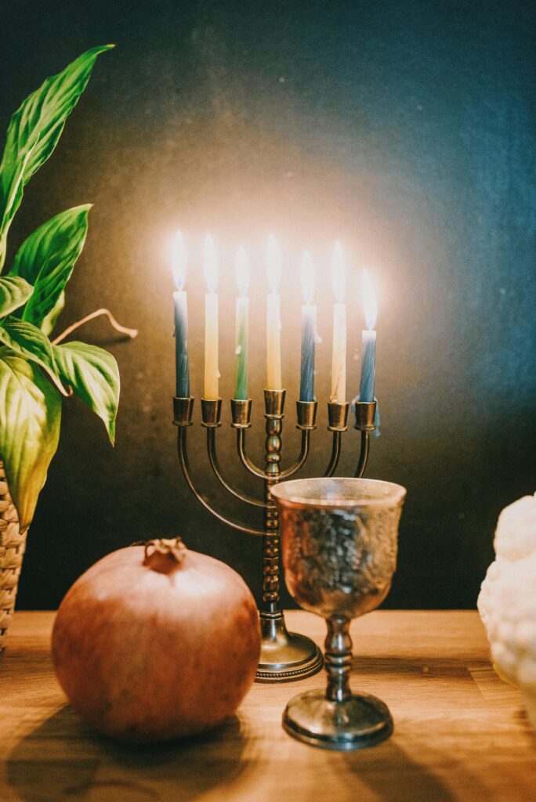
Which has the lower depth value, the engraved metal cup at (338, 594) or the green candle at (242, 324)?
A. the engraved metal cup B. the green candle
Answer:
A.
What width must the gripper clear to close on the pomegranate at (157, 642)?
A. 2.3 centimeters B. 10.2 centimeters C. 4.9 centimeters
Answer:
B.
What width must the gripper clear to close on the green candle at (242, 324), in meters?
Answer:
0.008 meters.
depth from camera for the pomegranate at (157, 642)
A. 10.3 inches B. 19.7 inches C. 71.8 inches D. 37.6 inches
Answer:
B.
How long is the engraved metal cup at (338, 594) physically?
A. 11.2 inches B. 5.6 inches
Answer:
B.
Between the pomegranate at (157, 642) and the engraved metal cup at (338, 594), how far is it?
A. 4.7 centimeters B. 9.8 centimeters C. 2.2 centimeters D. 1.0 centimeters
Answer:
B.
